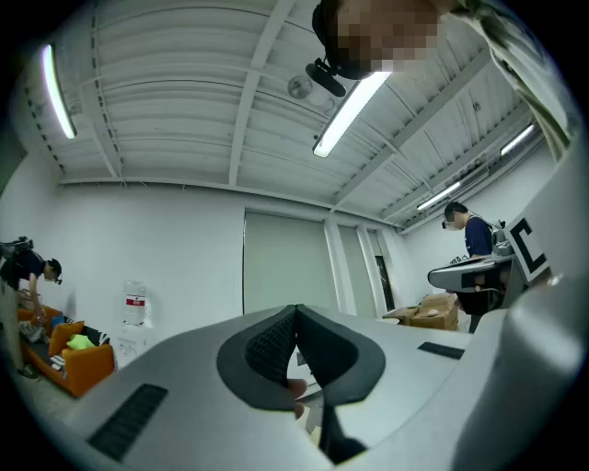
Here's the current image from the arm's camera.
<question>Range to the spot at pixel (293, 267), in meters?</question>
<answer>2.100 m</answer>
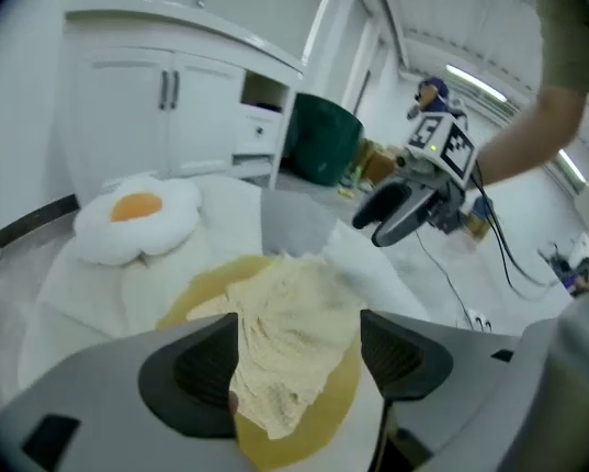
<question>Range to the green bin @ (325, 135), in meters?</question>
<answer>1.166 m</answer>
